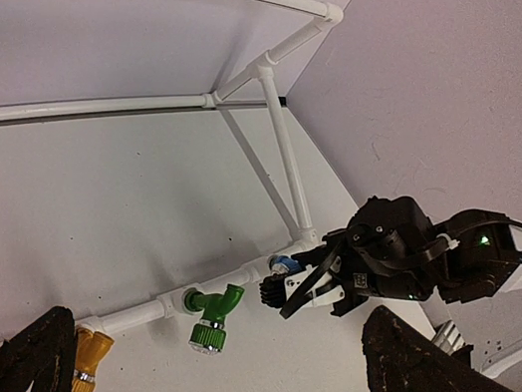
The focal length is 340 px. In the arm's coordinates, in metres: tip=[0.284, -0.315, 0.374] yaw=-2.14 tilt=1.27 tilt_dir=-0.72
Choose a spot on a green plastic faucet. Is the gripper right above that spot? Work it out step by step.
Green plastic faucet: pixel (207, 338)
Spot straight below the gripper: (93, 390)
Gap right in the picture ≈ 0.102 m
Gap up in the picture ≈ 0.065 m
Picture right, in the arm's axes = (cos(yaw), sin(yaw)) = (cos(-2.14), sin(-2.14)) = (-0.539, -0.842)
Picture up, in the arm's axes = (-sin(yaw), cos(yaw)) = (0.842, -0.539)
Move = gap right × picture right + gap up × picture up = 0.102 × (-0.539, -0.842) + 0.065 × (0.842, -0.539) = (0.000, -0.121) m
Goal = tip + move = (0.284, -0.315) + (0.000, -0.121) = (0.284, -0.436) m
Length of the move = √(0.000² + (-0.121)²) = 0.121 m
Lined up (within 0.02 m)? 0.121 ≥ 0.02, so no
